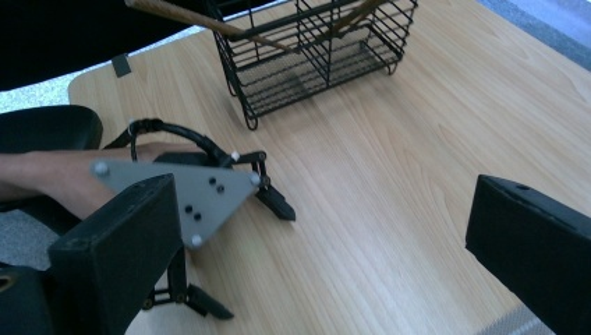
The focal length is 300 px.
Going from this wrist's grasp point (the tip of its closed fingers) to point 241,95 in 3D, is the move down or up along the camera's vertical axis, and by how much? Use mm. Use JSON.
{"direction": "up", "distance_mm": 81}

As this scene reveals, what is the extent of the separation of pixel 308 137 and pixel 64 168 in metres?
0.23

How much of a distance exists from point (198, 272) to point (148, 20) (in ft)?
3.79

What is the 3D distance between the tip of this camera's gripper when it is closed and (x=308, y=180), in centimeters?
20.6

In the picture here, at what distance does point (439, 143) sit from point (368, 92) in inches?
4.12

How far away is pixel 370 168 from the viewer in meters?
0.32

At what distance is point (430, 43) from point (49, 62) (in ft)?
4.13

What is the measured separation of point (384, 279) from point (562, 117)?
28.2 cm

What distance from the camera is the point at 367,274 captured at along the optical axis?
0.27 meters

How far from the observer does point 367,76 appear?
393 millimetres

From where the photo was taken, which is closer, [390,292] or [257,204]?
[390,292]

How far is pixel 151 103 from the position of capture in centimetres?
39.1

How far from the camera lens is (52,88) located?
4.394 ft

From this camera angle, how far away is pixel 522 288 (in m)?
0.07

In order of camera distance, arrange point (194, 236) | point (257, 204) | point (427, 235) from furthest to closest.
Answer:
1. point (257, 204)
2. point (427, 235)
3. point (194, 236)

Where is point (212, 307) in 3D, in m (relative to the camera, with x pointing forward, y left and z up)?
(0.235, 0.064, -0.110)

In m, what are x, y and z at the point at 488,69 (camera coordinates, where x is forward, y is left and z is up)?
(0.385, -0.248, 0.125)

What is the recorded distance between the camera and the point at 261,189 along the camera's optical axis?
10.52 inches

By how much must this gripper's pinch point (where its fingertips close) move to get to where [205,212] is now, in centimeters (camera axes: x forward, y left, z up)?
(6.9, 6.2, -2.1)

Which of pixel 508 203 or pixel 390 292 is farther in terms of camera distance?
pixel 390 292

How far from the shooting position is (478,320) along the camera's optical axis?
0.789ft

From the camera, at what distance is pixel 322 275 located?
0.27 m

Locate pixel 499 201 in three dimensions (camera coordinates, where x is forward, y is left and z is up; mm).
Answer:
(77, -53, -9)

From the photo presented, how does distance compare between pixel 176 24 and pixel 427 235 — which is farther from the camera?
pixel 176 24

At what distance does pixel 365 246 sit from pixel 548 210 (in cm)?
22.1

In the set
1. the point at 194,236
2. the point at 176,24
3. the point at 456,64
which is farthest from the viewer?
the point at 176,24

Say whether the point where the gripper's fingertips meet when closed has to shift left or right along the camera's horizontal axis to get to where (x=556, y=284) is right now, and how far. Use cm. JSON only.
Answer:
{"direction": "right", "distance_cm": 4.8}
